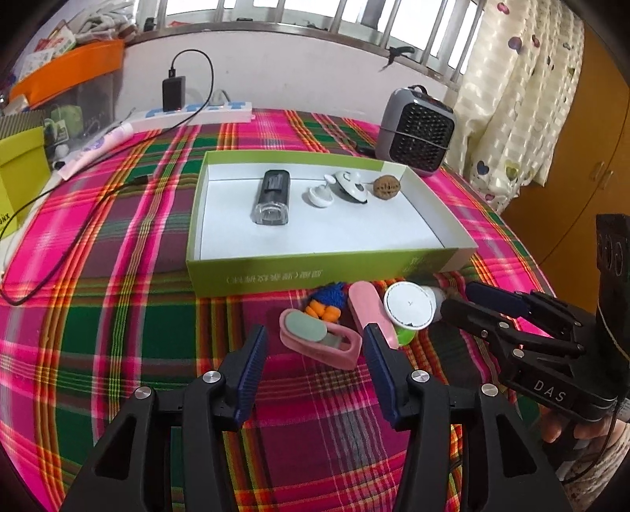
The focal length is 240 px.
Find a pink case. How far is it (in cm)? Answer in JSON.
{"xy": [366, 305], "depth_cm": 14.3}
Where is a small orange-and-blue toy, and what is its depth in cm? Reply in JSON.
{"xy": [327, 303], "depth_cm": 14.7}
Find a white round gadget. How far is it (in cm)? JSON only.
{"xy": [349, 180], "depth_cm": 23.4}
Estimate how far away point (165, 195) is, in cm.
19.9
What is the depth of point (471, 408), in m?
0.061
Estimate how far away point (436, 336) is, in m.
0.163
